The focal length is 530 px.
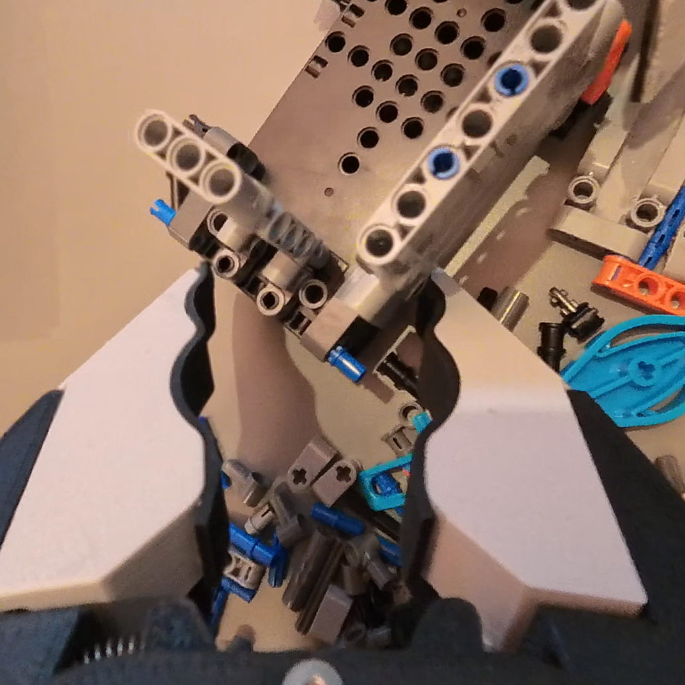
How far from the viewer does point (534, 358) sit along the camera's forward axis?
0.330 ft

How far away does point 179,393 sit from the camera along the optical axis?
91 millimetres

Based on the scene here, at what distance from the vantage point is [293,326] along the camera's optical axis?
138mm

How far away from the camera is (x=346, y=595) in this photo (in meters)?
0.153

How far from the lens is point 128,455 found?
3.07 inches

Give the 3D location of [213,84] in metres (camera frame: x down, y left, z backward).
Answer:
(-0.088, 0.044, -0.175)

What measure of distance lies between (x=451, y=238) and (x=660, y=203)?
6.2 cm

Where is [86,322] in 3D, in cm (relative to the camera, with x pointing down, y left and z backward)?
(-0.7, 9.0, -18.2)

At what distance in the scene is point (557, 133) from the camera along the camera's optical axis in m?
0.145

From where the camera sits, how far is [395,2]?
0.139 meters

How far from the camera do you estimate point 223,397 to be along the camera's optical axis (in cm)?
17.0

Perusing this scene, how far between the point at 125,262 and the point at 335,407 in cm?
8.9

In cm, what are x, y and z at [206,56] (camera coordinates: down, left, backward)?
(-9.8, 4.7, -17.6)

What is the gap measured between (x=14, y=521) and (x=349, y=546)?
0.330 feet

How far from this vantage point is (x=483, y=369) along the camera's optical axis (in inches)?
3.84
